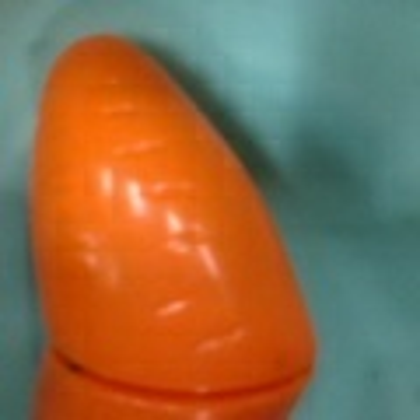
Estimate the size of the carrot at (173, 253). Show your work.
True span ≈ 4.0 cm
Edges: (173, 82), (173, 397)
Span in pixels = 397 − 82 = 315 px
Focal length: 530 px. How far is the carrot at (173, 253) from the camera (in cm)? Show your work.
Depth = focal length × true span ÷ span in pixels = 530 × 4.0 ÷ 315 = 6.7 cm
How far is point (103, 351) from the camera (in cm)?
6.2
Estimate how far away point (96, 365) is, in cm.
6.3
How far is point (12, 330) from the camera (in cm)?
9.3
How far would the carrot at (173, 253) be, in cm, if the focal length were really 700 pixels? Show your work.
Depth = focal length × true span ÷ span in pixels = 700 × 4.0 ÷ 315 = 8.9 cm
